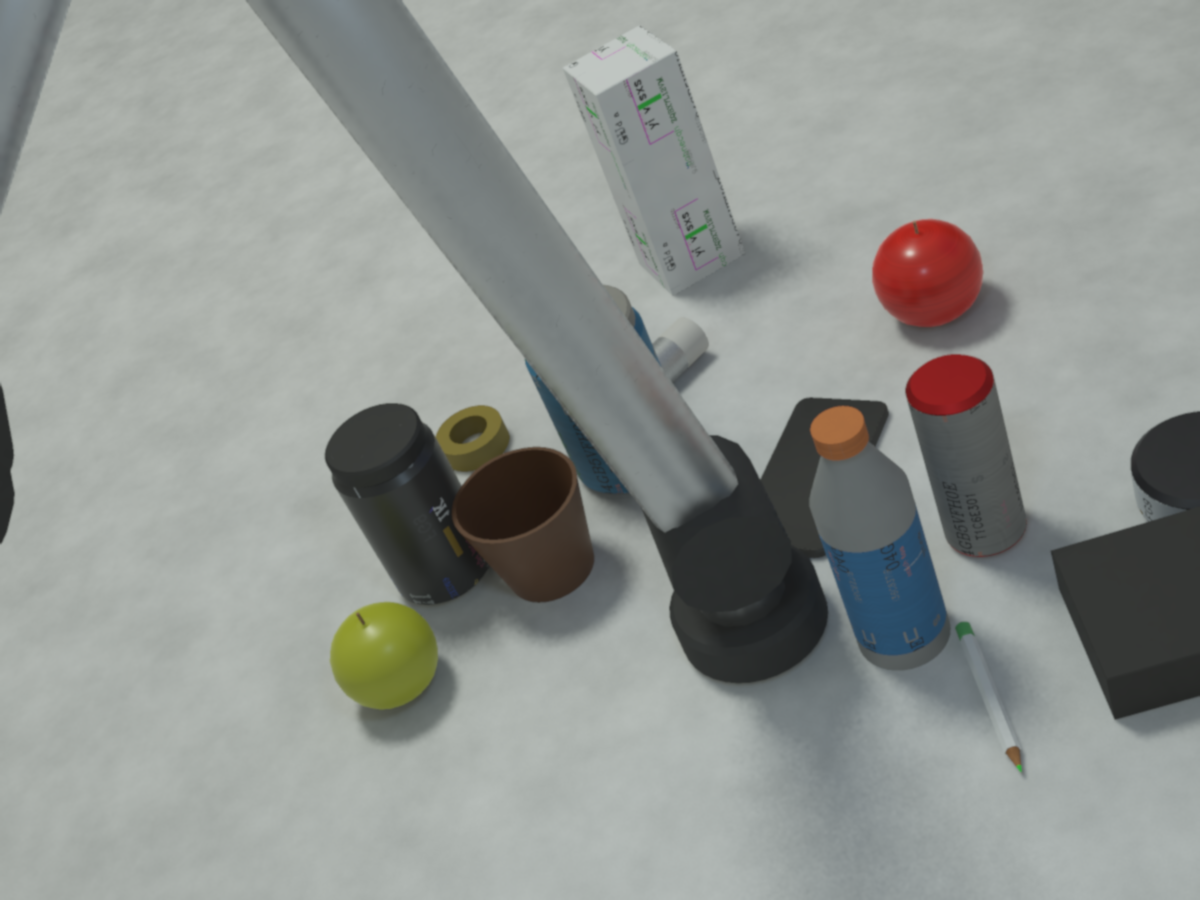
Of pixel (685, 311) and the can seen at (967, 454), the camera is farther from pixel (685, 311).
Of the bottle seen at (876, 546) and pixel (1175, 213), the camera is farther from pixel (1175, 213).
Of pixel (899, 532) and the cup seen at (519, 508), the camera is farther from the cup seen at (519, 508).
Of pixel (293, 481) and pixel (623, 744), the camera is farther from pixel (293, 481).
